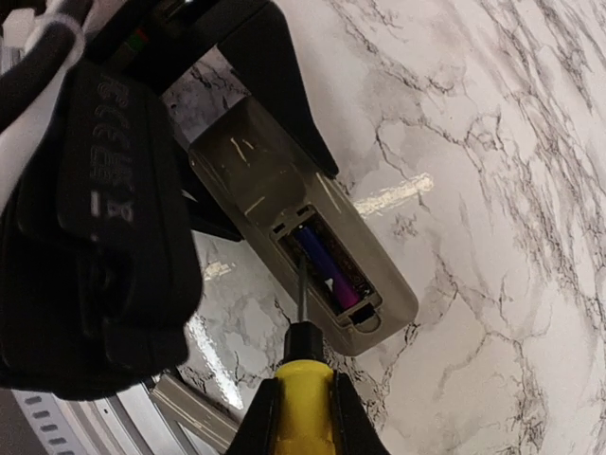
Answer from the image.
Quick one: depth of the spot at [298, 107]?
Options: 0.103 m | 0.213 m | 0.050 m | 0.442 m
0.103 m

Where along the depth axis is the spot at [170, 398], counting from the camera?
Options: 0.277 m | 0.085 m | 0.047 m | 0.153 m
0.153 m

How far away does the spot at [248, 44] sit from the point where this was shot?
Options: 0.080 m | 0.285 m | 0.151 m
0.080 m

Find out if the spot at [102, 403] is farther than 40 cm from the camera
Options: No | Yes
No

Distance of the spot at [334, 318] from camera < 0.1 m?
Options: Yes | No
No

